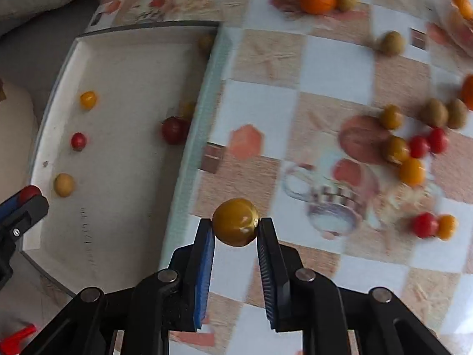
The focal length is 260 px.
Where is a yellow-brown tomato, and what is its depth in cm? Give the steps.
Position in the image: (236, 222)
Edges: (230, 246), (240, 197)
Size in the image = √((240 − 230)² + (246 − 197)²) = 50 px
Real size ≈ 2.3 cm
Distance from the camera = focal length × real size ÷ size in the image = 260 × 2.3 ÷ 50 = 12.0 cm
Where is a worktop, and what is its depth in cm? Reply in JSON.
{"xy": [323, 65], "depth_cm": 21.3}
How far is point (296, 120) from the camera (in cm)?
21.0
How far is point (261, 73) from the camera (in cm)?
22.6
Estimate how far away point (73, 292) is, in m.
0.200
